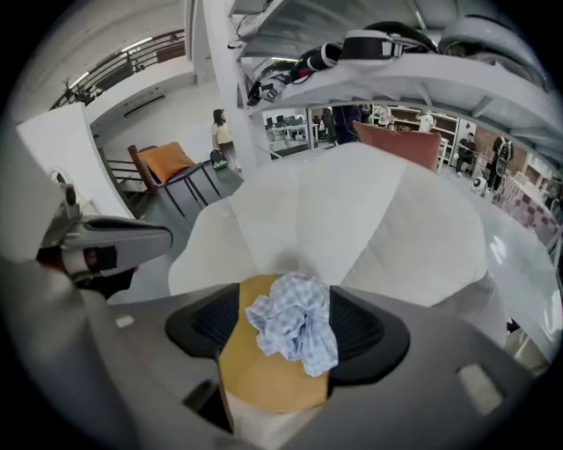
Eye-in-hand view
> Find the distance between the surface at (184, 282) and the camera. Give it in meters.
Around 0.351 m.
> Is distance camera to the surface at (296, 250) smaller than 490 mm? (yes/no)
Yes.
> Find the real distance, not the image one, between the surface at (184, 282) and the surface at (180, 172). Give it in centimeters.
Around 116.0 cm.
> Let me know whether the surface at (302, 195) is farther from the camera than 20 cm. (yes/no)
Yes.
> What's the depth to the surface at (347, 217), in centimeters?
Around 25.8 cm.
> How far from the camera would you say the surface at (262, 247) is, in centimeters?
Around 39.4 cm.
